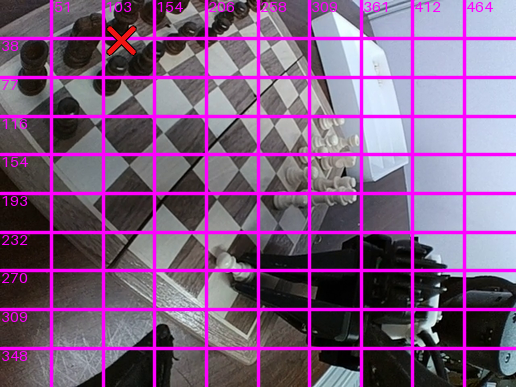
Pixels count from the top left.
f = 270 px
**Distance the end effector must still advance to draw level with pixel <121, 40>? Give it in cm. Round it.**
Looking down the gripper's axis, the fingertips are behind pixel <121, 40> by 9 centimeters.

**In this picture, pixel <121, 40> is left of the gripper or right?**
To center on pixel <121, 40>, the arm must translate left.

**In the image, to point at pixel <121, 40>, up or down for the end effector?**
For pointing at pixel <121, 40>, the required shift in the wrist image is up.

